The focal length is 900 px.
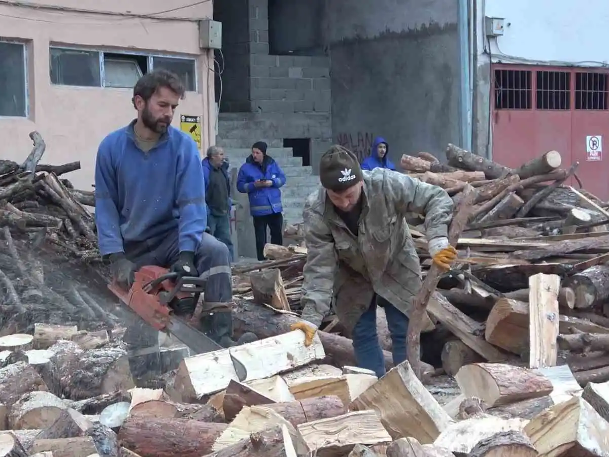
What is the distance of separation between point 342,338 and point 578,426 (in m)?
2.96

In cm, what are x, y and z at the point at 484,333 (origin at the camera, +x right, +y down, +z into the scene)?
(128, 75, 636)

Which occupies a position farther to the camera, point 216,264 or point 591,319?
point 591,319

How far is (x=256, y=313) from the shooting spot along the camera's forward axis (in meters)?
6.64

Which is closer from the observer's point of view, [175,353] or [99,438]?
[99,438]

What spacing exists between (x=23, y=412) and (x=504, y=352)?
11.1 ft

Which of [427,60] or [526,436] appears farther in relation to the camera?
[427,60]

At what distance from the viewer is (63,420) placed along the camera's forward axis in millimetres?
3890

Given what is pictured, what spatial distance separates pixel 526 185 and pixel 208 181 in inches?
152

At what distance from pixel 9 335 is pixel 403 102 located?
962cm

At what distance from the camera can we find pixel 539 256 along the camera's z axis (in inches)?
269

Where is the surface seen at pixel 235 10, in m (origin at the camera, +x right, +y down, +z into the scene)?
(-1.22, -3.87, 15.99)

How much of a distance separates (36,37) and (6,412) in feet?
24.8

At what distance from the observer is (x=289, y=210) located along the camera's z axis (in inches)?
564

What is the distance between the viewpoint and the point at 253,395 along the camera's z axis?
3960 millimetres

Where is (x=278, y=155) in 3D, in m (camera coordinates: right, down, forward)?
(-0.43, -1.19, 14.75)

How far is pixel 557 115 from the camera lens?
14.6m

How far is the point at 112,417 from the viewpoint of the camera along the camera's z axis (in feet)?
14.4

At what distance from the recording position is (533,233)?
8.12m

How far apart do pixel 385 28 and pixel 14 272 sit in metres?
9.20

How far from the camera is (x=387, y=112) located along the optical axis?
50.3ft

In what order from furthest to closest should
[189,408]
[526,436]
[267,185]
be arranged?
[267,185], [189,408], [526,436]

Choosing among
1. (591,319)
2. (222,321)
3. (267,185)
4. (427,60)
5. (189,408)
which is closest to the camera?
(189,408)
